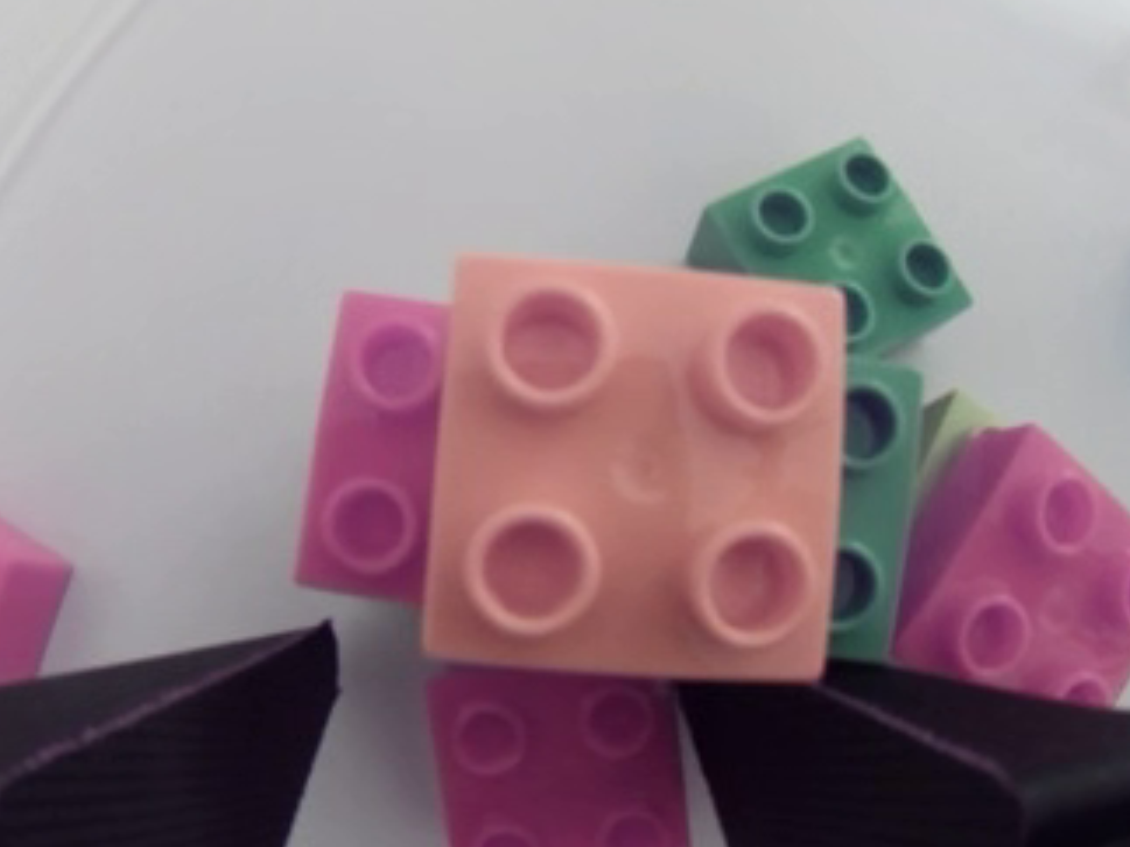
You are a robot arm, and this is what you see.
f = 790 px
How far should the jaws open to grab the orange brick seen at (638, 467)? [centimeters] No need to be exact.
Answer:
3
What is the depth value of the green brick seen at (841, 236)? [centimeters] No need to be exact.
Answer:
10
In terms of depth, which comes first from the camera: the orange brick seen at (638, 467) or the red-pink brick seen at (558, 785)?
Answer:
orange brick
